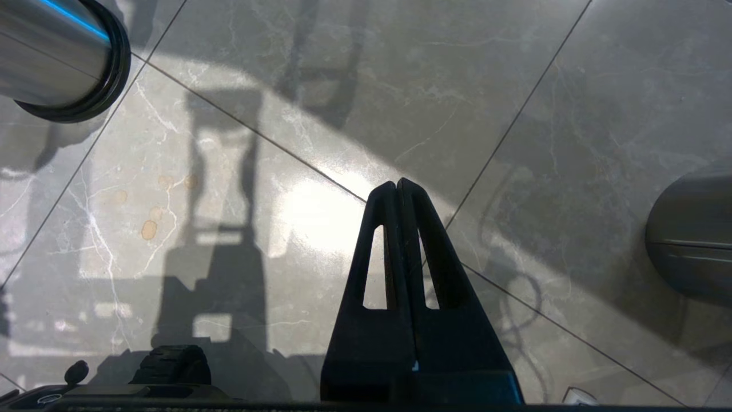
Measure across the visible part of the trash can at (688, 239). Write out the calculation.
True span ≈ 19.1 cm
Edge pixels: (688, 174), (688, 296)
Span in the image = 296 - 174 = 122 px
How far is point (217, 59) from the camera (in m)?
0.63
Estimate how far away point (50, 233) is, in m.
0.64
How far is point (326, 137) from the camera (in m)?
0.62
